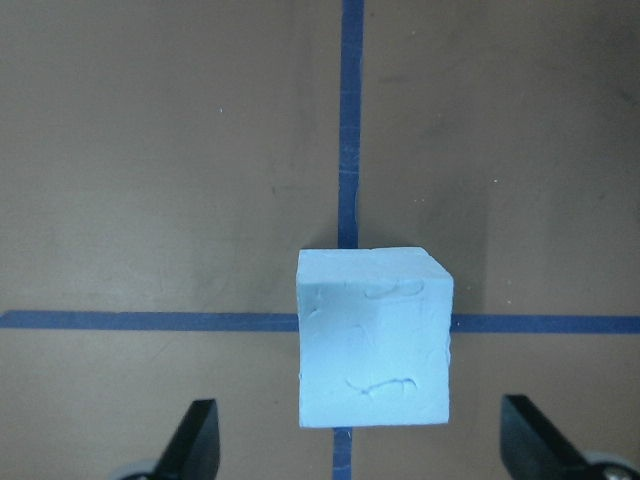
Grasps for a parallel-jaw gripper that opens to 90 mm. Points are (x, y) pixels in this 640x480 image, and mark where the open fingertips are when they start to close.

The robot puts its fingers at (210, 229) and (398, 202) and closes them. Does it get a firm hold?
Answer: No

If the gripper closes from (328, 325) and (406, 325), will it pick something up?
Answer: No

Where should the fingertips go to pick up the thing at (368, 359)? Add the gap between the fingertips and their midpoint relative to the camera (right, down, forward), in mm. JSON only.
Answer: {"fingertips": [[278, 327], [456, 324]], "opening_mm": 80, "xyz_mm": [20, 38, 209]}

